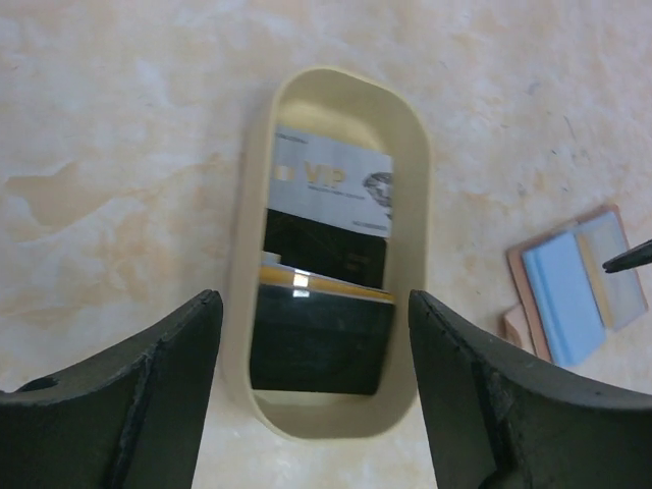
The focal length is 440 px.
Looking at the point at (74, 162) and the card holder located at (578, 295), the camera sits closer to the point at (74, 162).
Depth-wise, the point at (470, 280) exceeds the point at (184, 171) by 87 millimetres.
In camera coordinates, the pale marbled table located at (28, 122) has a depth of 200 millimetres.
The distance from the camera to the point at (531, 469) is 67 millimetres.
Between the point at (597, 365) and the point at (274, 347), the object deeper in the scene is the point at (597, 365).
